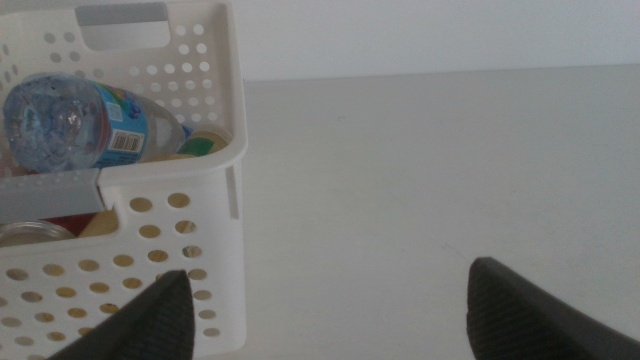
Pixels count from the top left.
Operator: How much more forward travel do the fingers need to be level with the dustbin at (190, 230) in cm? Leave out the unit.
Robot: 8.0
Operator: How far laterally do the gripper fingers have to travel to be aligned with the dustbin at (190, 230) in cm? Leave out the unit. Count right as positive.
Robot: -6.2
